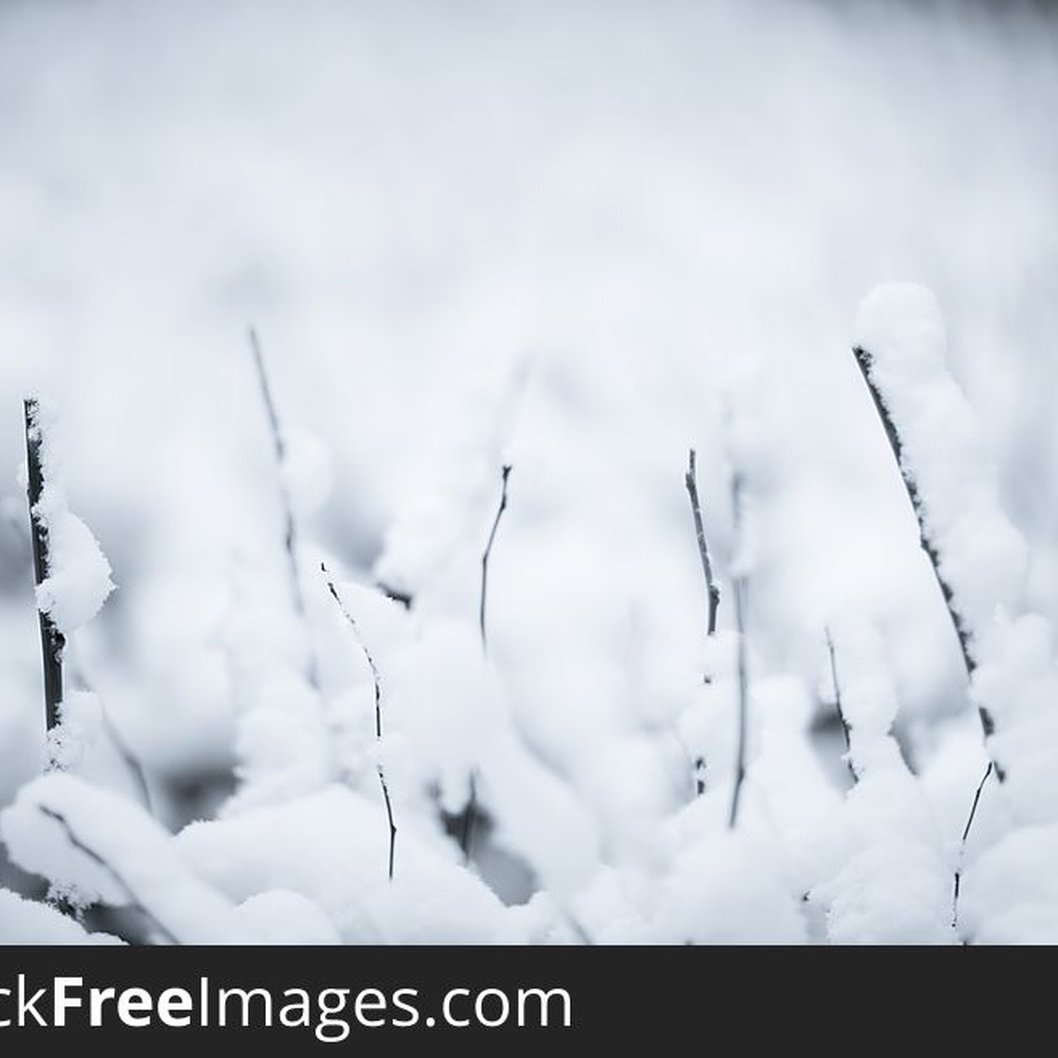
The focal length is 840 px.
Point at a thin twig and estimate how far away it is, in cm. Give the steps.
Pixel: (926, 537)
Endpoints: (859, 347), (1000, 781)
Apparent size = sqrt((1000 - 859)^2 + (781 - 347)^2) = 456 px
True size ≈ 12.7 cm
Distance from the camera = focal length * true size / apparent size = 840 * 12.7 / 456 = 23.4 cm
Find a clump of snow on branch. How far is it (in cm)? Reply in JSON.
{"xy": [1016, 681], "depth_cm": 22.9}
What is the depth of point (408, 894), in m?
0.244
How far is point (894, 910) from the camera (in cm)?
24.1
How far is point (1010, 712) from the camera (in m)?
0.228
